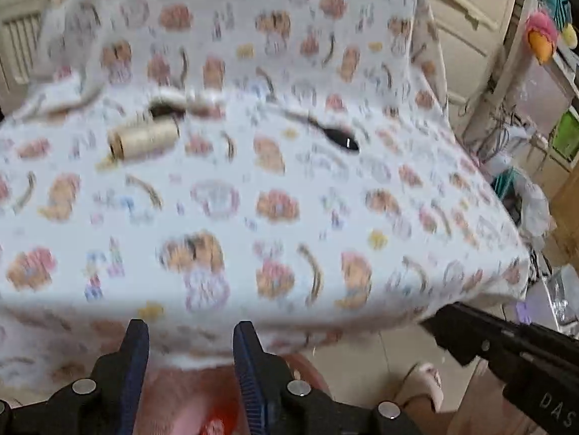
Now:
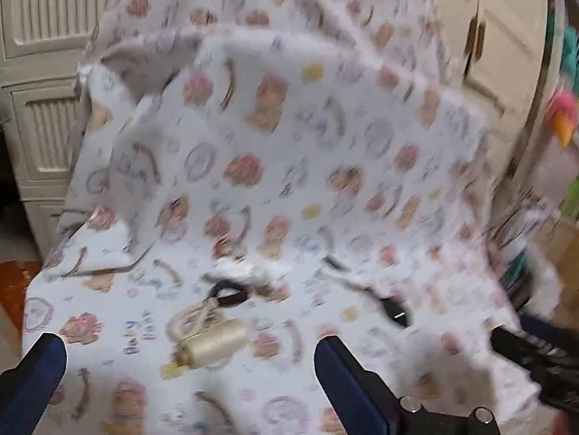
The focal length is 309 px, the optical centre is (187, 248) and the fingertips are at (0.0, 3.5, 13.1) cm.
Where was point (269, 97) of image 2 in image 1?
out of view
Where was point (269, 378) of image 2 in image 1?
[200, 168]
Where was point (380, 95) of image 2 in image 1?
out of view
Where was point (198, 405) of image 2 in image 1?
[128, 188]
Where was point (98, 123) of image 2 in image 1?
[56, 3]
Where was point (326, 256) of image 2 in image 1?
[267, 95]
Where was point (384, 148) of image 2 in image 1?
out of view
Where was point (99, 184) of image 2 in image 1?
[58, 49]
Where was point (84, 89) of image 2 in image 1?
out of view
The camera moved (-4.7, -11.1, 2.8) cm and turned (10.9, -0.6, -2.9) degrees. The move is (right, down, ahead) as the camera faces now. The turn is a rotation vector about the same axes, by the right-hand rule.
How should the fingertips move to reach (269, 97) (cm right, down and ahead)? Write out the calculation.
In image 1: out of view, so can't triangulate
Depth by eye ≈ 20.9 cm
Right of the camera ≈ 6.2 cm
Down from the camera ≈ -11.4 cm
Offset = (right, down, depth) - fingertips = (6.2, -11.4, 20.9) - (0.0, 3.5, 13.1) = (6.2, -14.9, 7.8) cm
Between the fingers? no
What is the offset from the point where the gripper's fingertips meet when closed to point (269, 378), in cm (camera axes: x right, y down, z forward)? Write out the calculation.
In image 1: (200, 168)
Lens distortion: too large to triangulate
Depth by eye ≈ 20.8 cm
Right of the camera ≈ 6.1 cm
Down from the camera ≈ 9.6 cm
Offset = (right, down, depth) - fingertips = (6.1, 9.6, 20.8) - (0.0, 3.5, 13.1) = (6.1, 6.1, 7.7) cm
Between the fingers? no
